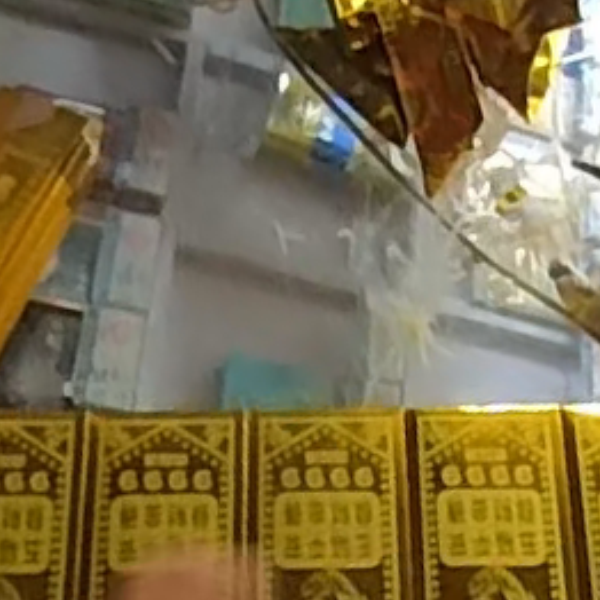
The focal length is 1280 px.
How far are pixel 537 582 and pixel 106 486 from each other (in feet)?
0.575

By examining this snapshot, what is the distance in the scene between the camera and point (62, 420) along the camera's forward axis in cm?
53.4

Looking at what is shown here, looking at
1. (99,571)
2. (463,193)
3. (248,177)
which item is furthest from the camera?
(248,177)

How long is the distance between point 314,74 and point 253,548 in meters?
0.268

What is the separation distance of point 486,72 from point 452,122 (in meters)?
0.044

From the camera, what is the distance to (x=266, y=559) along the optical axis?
0.498m

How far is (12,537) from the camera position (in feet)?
1.658

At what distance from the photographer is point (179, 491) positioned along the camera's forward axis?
1.686 feet

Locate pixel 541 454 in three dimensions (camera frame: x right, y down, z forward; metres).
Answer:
(0.099, 0.063, 0.519)

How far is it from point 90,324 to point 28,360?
0.035 m

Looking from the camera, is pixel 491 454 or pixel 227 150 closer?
pixel 491 454

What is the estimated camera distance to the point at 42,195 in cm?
60.3

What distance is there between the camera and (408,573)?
0.497 m

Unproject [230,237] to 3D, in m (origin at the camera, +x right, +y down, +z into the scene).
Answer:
(-0.039, -0.035, 0.724)

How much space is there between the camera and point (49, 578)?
1.632 feet

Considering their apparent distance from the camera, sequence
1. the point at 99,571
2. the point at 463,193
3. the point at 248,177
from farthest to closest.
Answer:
1. the point at 248,177
2. the point at 463,193
3. the point at 99,571

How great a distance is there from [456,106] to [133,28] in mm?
222

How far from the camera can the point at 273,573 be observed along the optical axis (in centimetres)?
49.5

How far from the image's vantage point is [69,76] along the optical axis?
0.722 meters

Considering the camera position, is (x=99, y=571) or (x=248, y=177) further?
(x=248, y=177)

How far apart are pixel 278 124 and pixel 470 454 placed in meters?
0.298

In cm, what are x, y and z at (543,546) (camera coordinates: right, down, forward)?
(9.7, 9.8, 50.1)

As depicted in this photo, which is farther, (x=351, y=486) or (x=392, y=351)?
(x=392, y=351)
